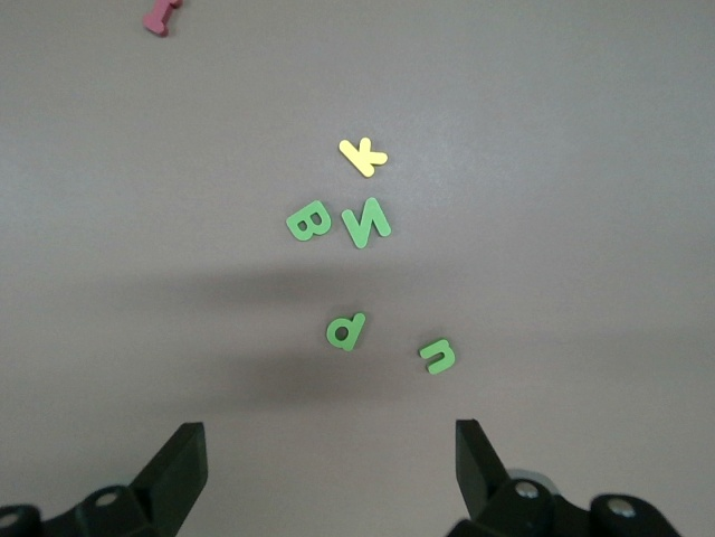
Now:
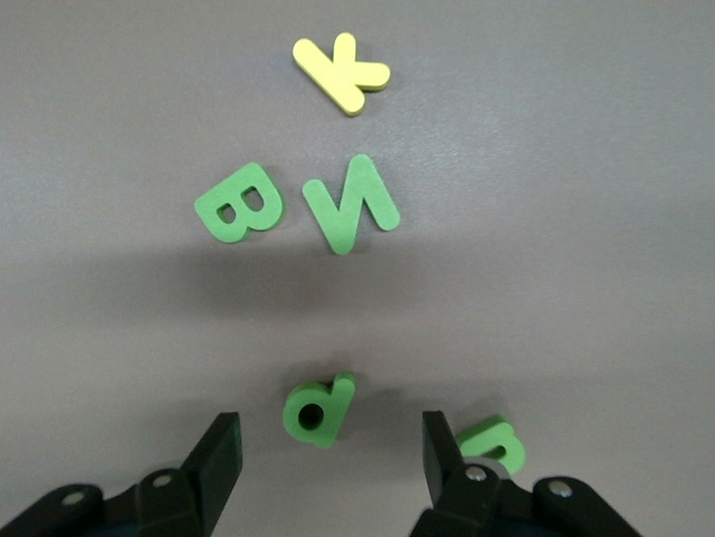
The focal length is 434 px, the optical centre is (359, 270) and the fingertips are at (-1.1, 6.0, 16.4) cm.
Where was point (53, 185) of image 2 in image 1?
[211, 209]
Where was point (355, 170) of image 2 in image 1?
[368, 205]
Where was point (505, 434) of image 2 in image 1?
[444, 346]
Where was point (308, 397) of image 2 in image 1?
[340, 322]
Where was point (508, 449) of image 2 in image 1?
[446, 354]
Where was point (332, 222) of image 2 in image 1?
[356, 231]
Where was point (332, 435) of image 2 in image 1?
[352, 344]
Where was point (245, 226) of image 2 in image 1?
[311, 232]
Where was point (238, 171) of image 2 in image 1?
[309, 204]
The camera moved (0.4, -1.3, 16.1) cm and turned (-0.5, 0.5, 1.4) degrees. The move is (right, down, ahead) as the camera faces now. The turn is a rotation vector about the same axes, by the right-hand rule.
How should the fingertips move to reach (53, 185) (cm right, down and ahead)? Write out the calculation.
In image 1: (211, 209)
Lens distortion: small
Without the rotation = (211, 209) rotated by (0.5, -0.5, -1.4) degrees = (205, 209)
Parallax in x = 205 − 53 = 152 px
Pixels from centre = 205 − 359 = -154 px
Depth = (focal length × move right − pixels from centre × move ahead) ÷ parallax = (434 × 0.4 − (-154) × 16.1) ÷ 152 = (173.6 − (-2479.4)) ÷ 152 = 2653 ÷ 152 = 17.5 cm
Right of the camera ≈ -12.6 cm
Down from the camera ≈ -3.5 cm
From the fingertips = (right, down, depth) − fingertips = (-12.6, -3.5, 17.5) − (-1.1, 6.0, 16.4) = (-11.5, -9.5, 1.1) cm
Would closing now pinch that exact spot? no
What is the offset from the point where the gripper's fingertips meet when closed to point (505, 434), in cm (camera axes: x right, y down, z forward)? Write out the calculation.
In image 1: (444, 346)
Lens distortion: small
Without the rotation = (444, 346) rotated by (0.5, -0.5, -1.4) degrees = (442, 340)
Parallax in y = 340 − 434 = -94 px
Pixels from centre = 340 − 270 = 70 px
Depth = (focal length × move down − pixels from centre × move ahead) ÷ parallax = (434 × (-1.3) − 70 × 16.1) ÷ (-94) = (-564.2 − 1127) ÷ (-94) = -1691.2 ÷ (-94) = 18.0 cm
Right of the camera = (x − centre x) × depth ÷ focal length = (505 − 359) × 18.0 ÷ 434 = 6.1 cm
Down from the camera = (y − centre y) × depth ÷ focal length = (434 − 270) × 18.0 ÷ 434 = 6.8 cm
From the fingertips = (right, down, depth) − fingertips = (6.1, 6.8, 18.0) − (-1.1, 6.0, 16.4) = (7.2, 0.8, 1.6) cm
Would closing now pinch that exact spot? no
